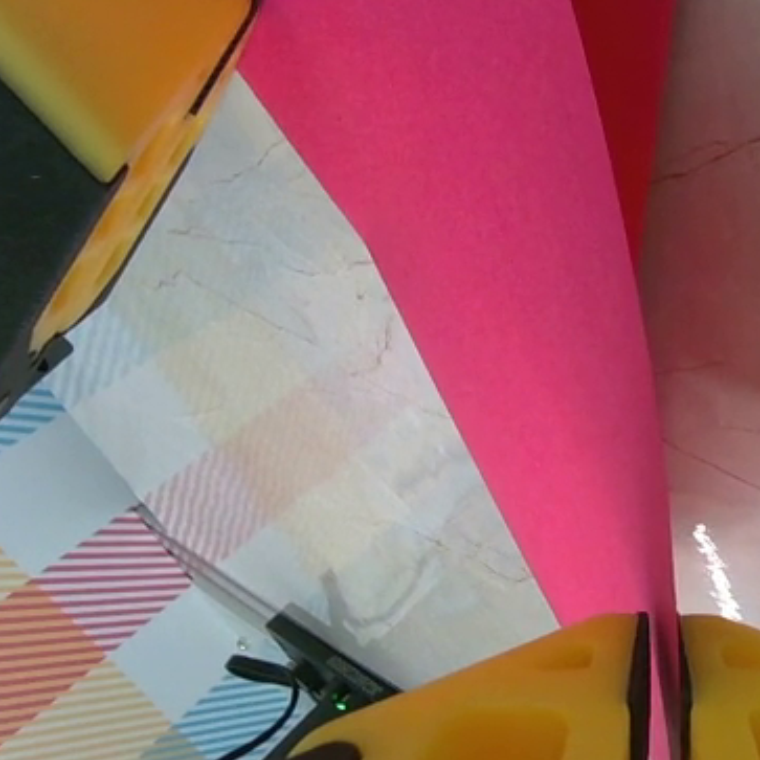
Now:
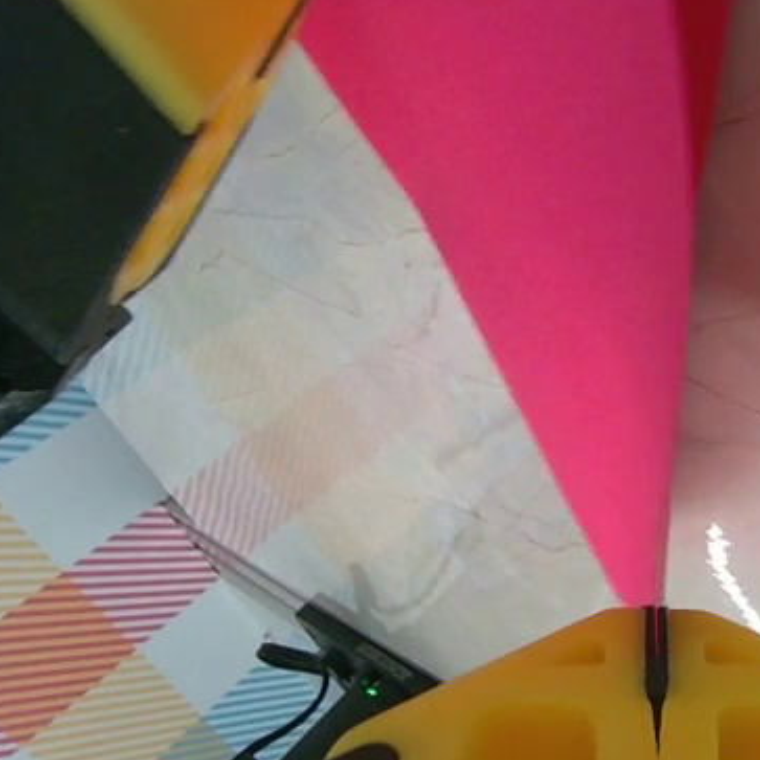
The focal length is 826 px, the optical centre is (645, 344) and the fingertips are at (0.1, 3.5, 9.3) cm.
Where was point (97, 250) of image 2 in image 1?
[11, 302]
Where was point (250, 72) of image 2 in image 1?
[182, 109]
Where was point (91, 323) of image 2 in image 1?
[7, 374]
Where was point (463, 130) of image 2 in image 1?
[406, 170]
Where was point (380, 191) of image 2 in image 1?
[328, 223]
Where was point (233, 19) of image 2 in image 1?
[156, 58]
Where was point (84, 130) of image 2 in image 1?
out of view
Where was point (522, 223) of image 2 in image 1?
[468, 265]
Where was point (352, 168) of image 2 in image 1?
[301, 199]
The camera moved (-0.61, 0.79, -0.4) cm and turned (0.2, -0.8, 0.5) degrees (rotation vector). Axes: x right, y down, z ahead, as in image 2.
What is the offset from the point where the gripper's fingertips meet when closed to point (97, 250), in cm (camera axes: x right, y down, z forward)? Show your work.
Match in image 1: (11, 302)
Lens distortion: small
Corrected for the turn = (11, 302) rotated by (-0.2, 0.8, -0.5) degrees = (29, 311)
Parallax in x = 29 - 97 = -68 px
Pixels from centre = 29 - 645 = -616 px
Depth = (focal length * move right - pixels from centre * move ahead) / parallax = (826 * (-0.61) - (-616) * (-0.4)) / (-68) = (-503.86 - 246.4) / (-68) = -750.26 / (-68) = 11.0 cm
Right of the camera = (x - centre x) * depth / focal length = (97 - 645) * 11.0 / 826 = -7.3 cm
Down from the camera = (y - centre y) * depth / focal length = (250 - 344) * 11.0 / 826 = -1.3 cm
From the fingertips = (right, down, depth) - fingertips = (-7.3, -1.3, 11.0) - (0.1, 3.5, 9.3) = (-7.4, -4.8, 1.7) cm
Between the fingers? no
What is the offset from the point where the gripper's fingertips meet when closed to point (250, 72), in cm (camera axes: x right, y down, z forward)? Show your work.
Match in image 1: (182, 109)
Lens distortion: small
Corrected for the turn = (182, 109) rotated by (-0.2, 0.8, -0.5) degrees = (195, 118)
Parallax in x = 195 - 250 = -55 px
Pixels from centre = 195 - 645 = -450 px
Depth = (focal length * move right - pixels from centre * move ahead) / parallax = (826 * (-0.61) - (-450) * (-0.4)) / (-55) = (-503.86 - 180) / (-55) = -683.86 / (-55) = 12.4 cm
Right of the camera = (x - centre x) * depth / focal length = (250 - 645) * 12.4 / 826 = -5.9 cm
Down from the camera = (y - centre y) * depth / focal length = (72 - 344) * 12.4 / 826 = -4.1 cm
From the fingertips = (right, down, depth) - fingertips = (-5.9, -4.1, 12.4) - (0.1, 3.5, 9.3) = (-6.0, -7.6, 3.1) cm
Between the fingers? no
